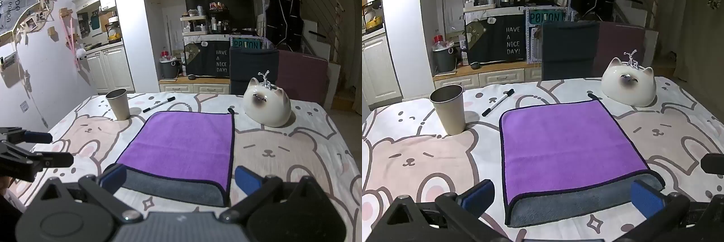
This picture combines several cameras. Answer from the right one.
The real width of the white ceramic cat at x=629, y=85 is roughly 7 in.
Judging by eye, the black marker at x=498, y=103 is 23 in from the camera.
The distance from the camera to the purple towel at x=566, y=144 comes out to 19 in.
